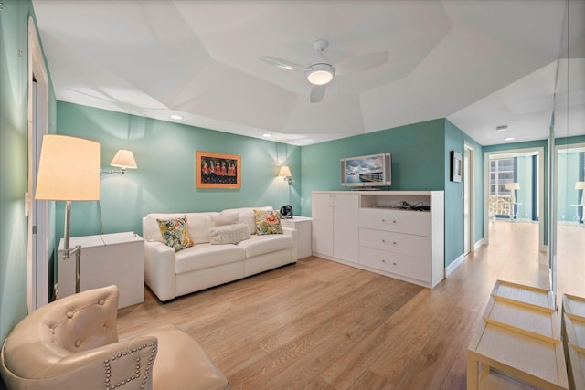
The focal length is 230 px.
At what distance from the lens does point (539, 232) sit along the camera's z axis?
4711 mm

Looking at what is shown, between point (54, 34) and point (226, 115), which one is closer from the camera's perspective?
point (54, 34)

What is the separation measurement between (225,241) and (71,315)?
224 cm

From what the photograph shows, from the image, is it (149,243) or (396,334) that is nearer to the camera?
(396,334)

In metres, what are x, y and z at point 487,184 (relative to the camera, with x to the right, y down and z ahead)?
(4.39, -0.25, 5.21)

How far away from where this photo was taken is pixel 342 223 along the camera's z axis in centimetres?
401

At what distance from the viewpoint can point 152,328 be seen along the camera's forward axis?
2.15 meters

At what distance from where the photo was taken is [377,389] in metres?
1.50

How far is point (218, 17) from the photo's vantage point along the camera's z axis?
188 cm

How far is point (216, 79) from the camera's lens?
2.77m

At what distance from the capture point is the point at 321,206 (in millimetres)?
4320

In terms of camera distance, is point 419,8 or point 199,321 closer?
point 419,8

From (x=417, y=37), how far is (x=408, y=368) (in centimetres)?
272

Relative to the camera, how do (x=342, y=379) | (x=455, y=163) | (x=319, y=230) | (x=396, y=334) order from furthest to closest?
(x=319, y=230) → (x=455, y=163) → (x=396, y=334) → (x=342, y=379)

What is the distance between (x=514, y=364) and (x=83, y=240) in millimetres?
3706

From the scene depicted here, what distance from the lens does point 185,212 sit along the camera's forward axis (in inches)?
146

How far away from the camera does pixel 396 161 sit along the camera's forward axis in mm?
3861

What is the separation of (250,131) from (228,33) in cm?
204

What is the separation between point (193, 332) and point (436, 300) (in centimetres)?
265

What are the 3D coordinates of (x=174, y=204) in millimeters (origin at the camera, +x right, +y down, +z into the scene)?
(-1841, 142, 3609)

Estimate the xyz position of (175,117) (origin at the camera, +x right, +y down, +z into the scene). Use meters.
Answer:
(-1.67, -1.11, 3.32)

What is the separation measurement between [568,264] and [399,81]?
7.78 ft

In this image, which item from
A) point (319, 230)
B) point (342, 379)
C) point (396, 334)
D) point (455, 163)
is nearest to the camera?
point (342, 379)
